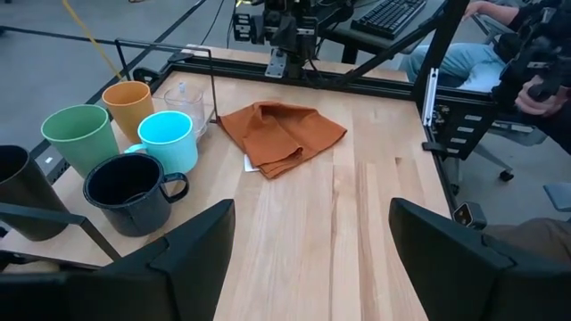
For alignment with the handle @ (177, 176), what lateral step should the arm take? No need to be exact. Reply in plain English.
Answer: That's 178 millimetres to the left.
In the approach direction, what's the distance between the fingertips and the handle @ (177, 176)? No need to be exact. Reply in plain English.
Answer: Approximately 304 millimetres.
Find the distance between the navy mug @ (123, 190) and the camera. No need to be exact. Reply in plain English.
Answer: The camera is 451 millimetres from the navy mug @ (123, 190).
What's the horizontal offset of the navy mug @ (123, 190) from the tool tip in this view? No need to be exact. Reply in plain English.
Answer: From here, 269 millimetres to the left.
